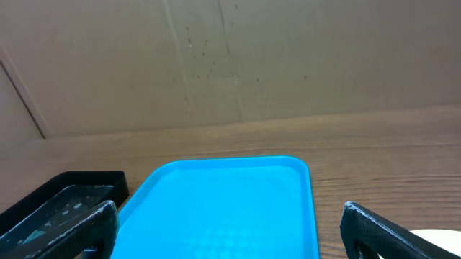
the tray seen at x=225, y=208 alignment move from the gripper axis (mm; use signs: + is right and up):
-6, -186
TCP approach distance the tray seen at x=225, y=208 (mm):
200
